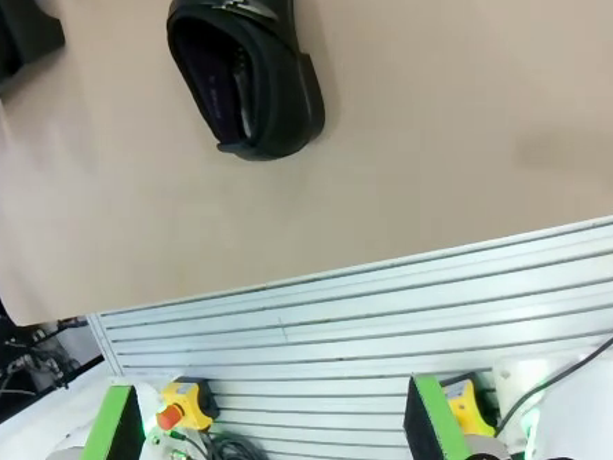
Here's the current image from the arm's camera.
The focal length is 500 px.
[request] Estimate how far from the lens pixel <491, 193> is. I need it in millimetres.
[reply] 372 millimetres
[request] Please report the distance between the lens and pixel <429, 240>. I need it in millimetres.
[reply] 412 millimetres
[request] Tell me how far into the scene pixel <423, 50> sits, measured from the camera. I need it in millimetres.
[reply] 361 millimetres
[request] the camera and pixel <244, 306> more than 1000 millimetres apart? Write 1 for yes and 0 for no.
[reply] 0
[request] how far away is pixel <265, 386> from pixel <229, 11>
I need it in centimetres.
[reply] 60.0 centimetres
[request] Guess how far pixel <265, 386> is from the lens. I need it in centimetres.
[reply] 77.7 centimetres
